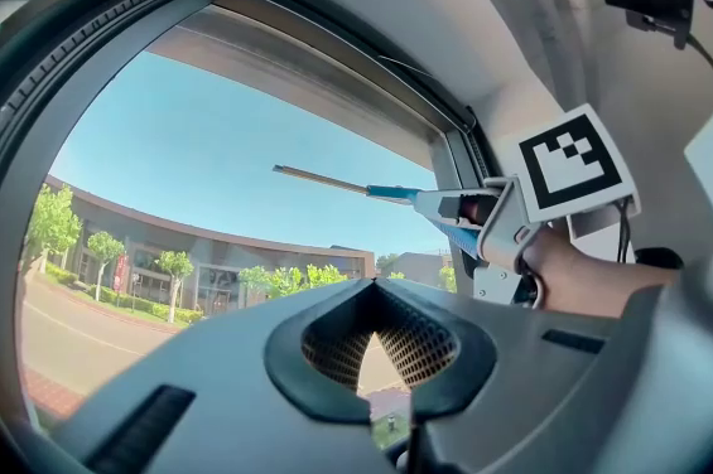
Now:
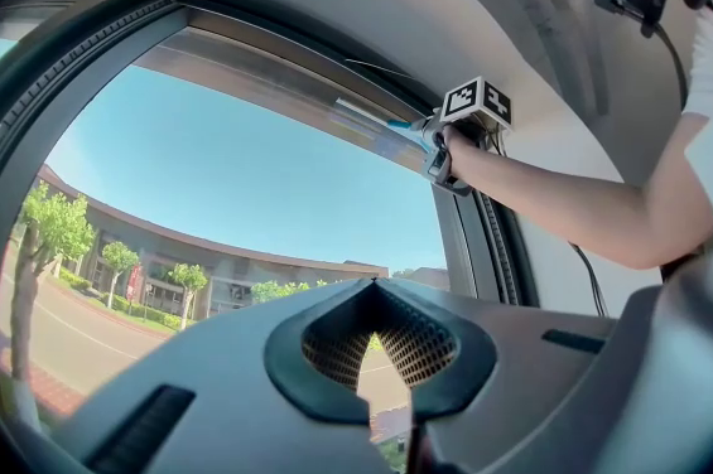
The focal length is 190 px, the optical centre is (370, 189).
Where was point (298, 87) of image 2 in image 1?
[314, 74]
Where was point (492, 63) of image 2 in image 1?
[507, 67]
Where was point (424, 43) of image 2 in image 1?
[447, 41]
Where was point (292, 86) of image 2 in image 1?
[307, 72]
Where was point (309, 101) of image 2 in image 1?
[325, 89]
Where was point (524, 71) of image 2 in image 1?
[535, 77]
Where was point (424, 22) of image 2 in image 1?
[450, 20]
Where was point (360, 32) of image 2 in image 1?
[384, 22]
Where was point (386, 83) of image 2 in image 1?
[406, 78]
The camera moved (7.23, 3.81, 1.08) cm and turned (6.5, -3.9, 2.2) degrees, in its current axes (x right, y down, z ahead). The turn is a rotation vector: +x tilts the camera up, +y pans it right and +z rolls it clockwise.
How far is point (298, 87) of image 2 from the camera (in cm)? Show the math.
In image 1: (314, 74)
Lens distortion: too large to triangulate
Depth by eye ≈ 46.2 cm
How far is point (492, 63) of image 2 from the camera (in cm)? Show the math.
In image 1: (507, 67)
Lens distortion: too large to triangulate
Depth by eye ≈ 44.7 cm
